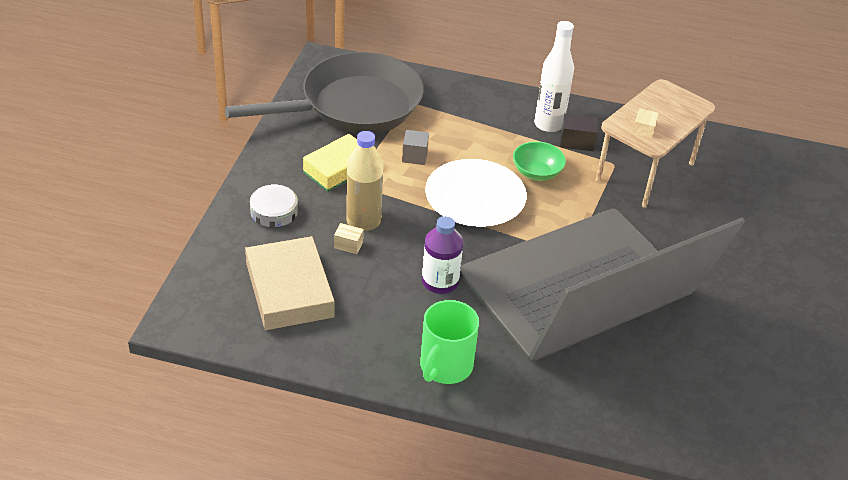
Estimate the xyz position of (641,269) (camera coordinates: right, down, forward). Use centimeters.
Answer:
(33.2, 4.5, 173.9)

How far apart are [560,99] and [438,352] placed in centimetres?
69.3

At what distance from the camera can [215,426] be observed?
277.3cm

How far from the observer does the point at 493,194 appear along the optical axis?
2.126 meters

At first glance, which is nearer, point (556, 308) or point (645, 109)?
point (556, 308)

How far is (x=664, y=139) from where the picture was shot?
2060mm

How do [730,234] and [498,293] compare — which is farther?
[498,293]

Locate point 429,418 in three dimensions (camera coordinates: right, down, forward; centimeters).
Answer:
(0.9, 27.6, 176.2)

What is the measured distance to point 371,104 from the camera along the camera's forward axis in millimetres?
2303

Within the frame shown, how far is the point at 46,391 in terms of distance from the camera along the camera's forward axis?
282.0 cm

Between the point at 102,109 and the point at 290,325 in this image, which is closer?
the point at 290,325

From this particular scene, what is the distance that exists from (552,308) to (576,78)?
2119 millimetres

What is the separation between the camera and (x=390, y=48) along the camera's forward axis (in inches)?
156.20

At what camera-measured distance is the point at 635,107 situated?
6.970 ft

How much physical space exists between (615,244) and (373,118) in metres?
0.560

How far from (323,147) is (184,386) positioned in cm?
98.4

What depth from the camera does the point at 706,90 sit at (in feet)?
12.777
